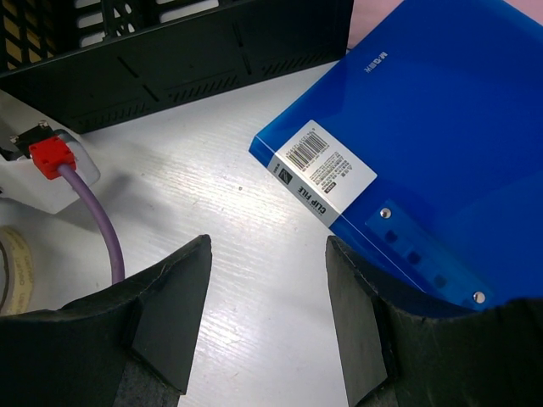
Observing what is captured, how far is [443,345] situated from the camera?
0.155ft

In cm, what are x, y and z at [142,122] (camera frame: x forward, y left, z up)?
(29.8, 12.2, 7.1)

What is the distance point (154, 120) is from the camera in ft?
0.98

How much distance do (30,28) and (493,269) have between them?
0.41 metres

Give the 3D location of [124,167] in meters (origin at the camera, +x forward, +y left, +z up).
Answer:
(0.291, 0.135, 0.030)

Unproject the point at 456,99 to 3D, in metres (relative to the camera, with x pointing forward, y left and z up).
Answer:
(0.269, -0.145, 0.083)

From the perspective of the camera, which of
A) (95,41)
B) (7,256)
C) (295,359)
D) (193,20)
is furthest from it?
(95,41)

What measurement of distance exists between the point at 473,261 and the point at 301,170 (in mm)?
142

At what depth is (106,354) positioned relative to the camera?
2.40 inches

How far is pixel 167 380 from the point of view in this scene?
0.303 ft

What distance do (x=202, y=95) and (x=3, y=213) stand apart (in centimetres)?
20.6

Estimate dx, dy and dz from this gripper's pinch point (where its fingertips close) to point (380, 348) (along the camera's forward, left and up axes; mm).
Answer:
(-82, -26, -11)

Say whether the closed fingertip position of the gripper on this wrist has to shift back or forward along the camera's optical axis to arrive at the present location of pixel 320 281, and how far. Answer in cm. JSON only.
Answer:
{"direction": "forward", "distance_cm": 10.6}

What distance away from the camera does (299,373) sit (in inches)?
9.58

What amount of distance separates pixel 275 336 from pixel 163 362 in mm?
173

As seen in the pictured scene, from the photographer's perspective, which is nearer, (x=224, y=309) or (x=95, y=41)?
(x=224, y=309)

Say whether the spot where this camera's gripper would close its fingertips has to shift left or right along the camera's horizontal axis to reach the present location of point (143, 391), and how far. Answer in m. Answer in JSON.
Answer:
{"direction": "left", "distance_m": 0.027}

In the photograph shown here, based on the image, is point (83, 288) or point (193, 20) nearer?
point (193, 20)

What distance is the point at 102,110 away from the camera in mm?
276

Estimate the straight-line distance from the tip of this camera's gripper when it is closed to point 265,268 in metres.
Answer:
0.12

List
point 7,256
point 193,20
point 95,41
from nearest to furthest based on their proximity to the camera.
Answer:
point 193,20, point 7,256, point 95,41

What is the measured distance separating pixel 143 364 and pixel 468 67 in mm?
312

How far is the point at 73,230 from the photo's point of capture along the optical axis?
0.28m

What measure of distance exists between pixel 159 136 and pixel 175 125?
0.66 inches

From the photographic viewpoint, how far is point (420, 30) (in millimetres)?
285

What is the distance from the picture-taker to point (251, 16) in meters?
0.22

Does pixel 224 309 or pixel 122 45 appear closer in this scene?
pixel 122 45
